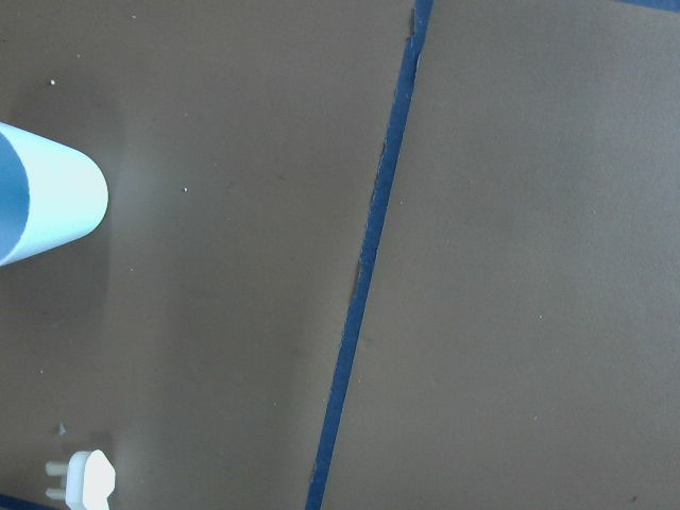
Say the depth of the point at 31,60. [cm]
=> 30.4 cm
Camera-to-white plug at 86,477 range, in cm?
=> 30.4 cm
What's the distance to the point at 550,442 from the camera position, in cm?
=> 30.2 cm
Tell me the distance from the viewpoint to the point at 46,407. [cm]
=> 32.8 cm
